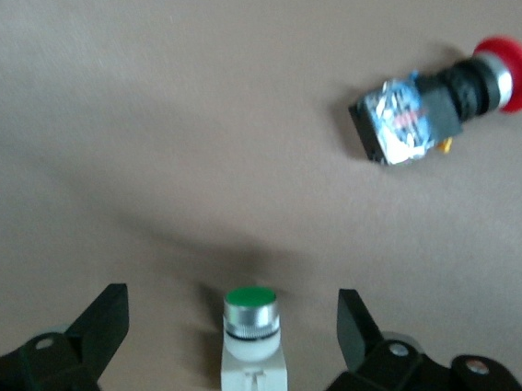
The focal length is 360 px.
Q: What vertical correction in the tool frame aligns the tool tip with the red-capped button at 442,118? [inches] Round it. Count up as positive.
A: 3
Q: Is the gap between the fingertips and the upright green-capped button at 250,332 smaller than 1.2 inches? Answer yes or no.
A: Yes
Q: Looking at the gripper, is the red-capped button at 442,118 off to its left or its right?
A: right
